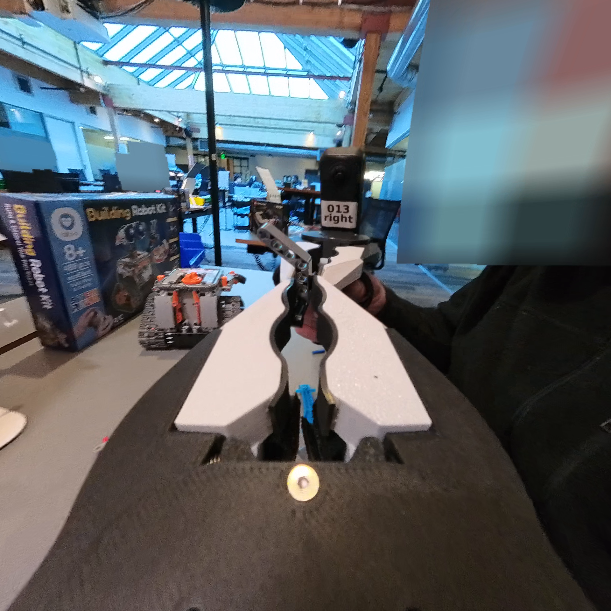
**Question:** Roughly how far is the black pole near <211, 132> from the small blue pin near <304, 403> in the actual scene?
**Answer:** Estimated: 170.5 cm.

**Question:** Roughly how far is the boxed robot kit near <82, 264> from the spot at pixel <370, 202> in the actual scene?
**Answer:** Estimated: 271.5 cm.

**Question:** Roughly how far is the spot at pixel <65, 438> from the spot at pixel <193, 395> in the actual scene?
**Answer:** Estimated: 32.4 cm.

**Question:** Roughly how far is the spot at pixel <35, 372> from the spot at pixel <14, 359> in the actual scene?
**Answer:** Estimated: 5.8 cm.

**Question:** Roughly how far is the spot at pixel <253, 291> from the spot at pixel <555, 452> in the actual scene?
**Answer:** Estimated: 62.2 cm.

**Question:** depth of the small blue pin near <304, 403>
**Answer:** Estimated at 33.6 cm.

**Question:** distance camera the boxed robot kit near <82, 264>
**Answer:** Estimated at 38.7 cm.

